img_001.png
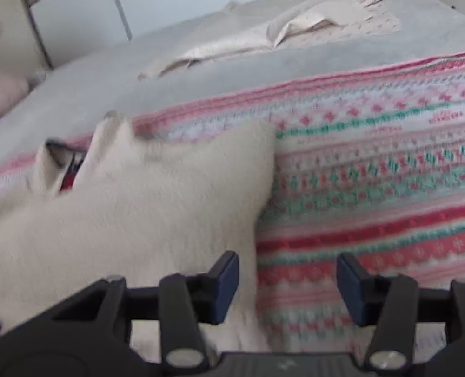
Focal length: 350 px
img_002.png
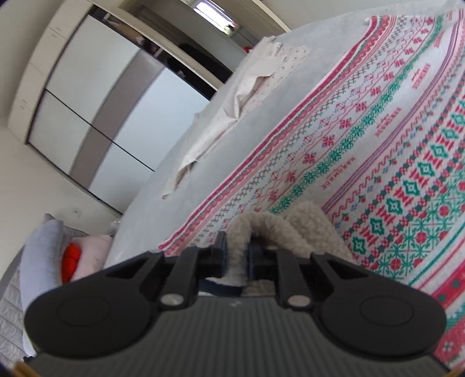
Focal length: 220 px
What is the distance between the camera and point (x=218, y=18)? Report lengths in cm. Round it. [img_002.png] 296 centimeters
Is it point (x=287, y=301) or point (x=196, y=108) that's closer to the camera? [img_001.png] Point (x=287, y=301)
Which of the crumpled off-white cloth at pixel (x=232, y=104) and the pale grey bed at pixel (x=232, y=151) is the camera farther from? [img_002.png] The crumpled off-white cloth
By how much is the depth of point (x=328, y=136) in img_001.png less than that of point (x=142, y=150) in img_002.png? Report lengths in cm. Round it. 156 centimeters
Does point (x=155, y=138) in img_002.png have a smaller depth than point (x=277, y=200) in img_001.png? Nope
